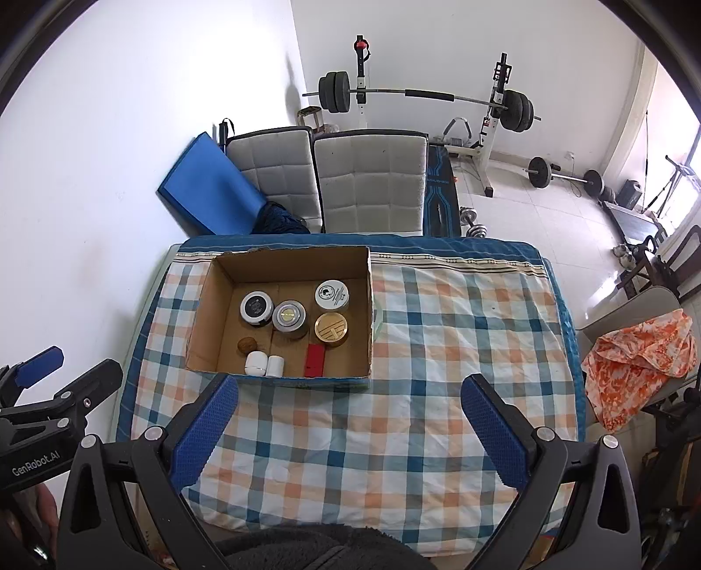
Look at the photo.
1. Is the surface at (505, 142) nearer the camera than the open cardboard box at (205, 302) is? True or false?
false
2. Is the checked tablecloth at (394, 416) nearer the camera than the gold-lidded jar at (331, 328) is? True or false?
true
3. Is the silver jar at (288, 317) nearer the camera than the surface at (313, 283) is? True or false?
true
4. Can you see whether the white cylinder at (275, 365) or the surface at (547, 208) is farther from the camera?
surface at (547, 208)
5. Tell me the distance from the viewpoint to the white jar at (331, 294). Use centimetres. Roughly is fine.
53
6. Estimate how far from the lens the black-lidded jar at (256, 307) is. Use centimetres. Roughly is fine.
55
